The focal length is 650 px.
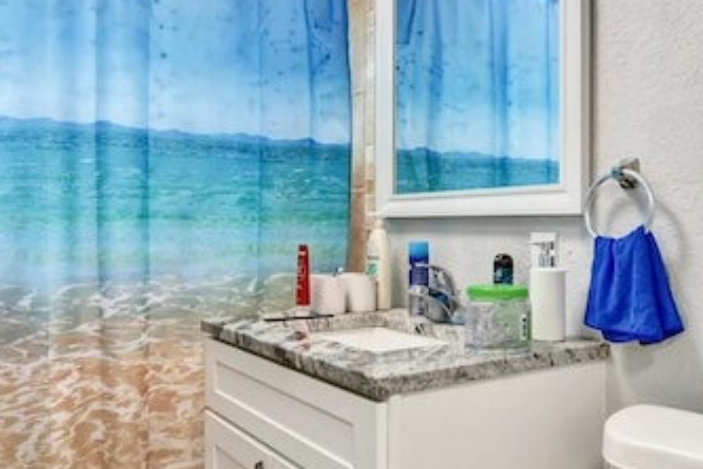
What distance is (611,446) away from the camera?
0.92m

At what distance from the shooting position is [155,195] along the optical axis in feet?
5.33

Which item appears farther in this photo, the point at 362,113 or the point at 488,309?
the point at 362,113

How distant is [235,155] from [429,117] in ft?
1.68

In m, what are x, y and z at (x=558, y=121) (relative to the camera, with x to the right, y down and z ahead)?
(0.41, -0.22, 1.31)

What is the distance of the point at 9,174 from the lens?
1.47 m

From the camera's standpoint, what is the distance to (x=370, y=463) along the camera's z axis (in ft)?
3.20

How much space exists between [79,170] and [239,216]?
0.40 metres

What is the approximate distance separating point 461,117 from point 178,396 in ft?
3.28

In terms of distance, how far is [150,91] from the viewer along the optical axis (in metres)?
1.63

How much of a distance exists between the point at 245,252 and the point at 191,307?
20 centimetres

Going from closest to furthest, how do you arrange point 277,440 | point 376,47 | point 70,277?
point 277,440 → point 70,277 → point 376,47

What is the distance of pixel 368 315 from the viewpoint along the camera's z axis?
1.63 meters

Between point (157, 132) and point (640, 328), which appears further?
point (157, 132)

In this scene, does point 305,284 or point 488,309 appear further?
point 305,284

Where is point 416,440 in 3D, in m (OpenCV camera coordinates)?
(0.10, 0.32, 0.98)

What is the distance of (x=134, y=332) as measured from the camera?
5.22ft

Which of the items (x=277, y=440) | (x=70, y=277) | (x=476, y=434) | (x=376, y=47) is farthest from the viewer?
(x=376, y=47)

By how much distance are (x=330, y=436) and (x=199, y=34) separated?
110 cm

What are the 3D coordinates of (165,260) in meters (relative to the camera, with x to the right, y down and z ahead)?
(-0.46, 0.07, 1.63)

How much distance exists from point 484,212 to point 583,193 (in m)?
0.26

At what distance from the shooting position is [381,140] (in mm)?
1798

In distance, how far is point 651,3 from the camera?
1.18m
